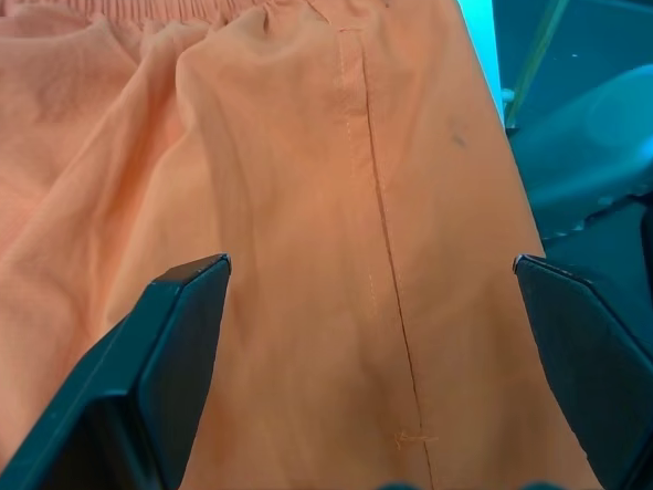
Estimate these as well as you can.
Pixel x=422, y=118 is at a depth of one hundred forty-four millimetres.
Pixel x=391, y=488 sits sixty millimetres from the camera.
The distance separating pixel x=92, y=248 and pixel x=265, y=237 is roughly forty-eight millimetres.
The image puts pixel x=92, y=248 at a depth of one hundred twenty-two millimetres.
